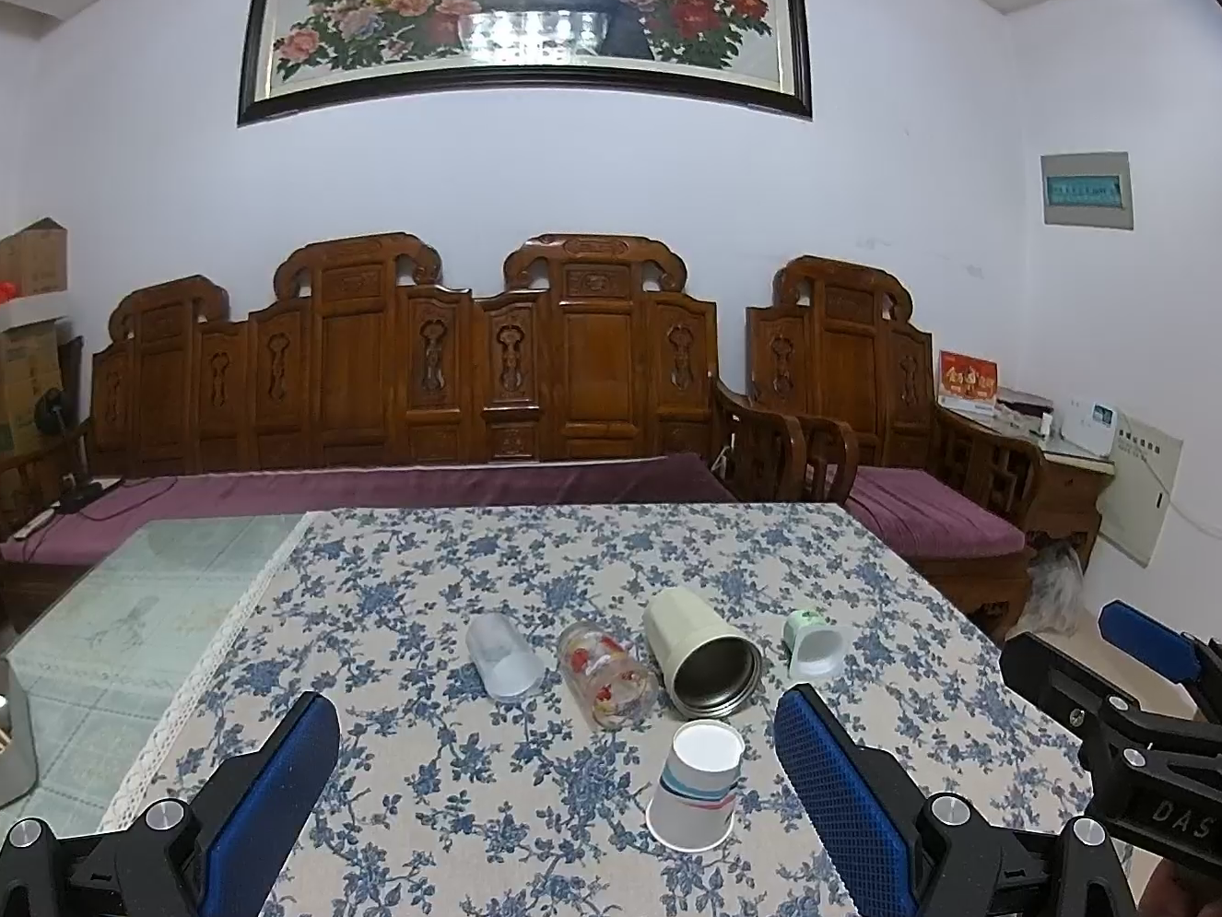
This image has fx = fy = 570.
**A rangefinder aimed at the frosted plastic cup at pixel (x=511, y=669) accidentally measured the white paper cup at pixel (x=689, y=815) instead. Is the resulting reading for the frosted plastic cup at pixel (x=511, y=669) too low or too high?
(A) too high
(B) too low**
B

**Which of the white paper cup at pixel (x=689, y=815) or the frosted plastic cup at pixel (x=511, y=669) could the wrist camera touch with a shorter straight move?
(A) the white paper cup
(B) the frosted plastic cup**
A

